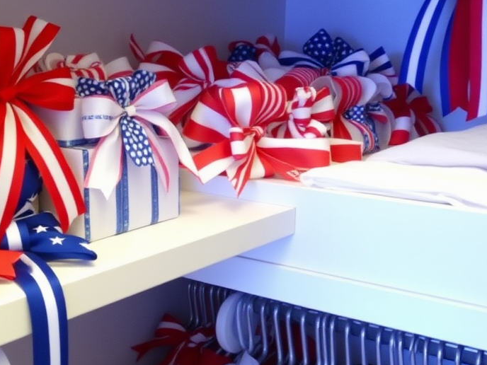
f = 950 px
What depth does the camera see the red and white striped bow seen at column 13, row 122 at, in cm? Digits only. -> 113.3
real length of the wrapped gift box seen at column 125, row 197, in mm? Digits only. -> 181
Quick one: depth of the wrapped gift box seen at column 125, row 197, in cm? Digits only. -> 122.0
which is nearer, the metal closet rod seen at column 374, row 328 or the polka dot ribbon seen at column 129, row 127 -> polka dot ribbon
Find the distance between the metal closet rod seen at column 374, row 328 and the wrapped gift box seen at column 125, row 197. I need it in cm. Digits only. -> 69.2
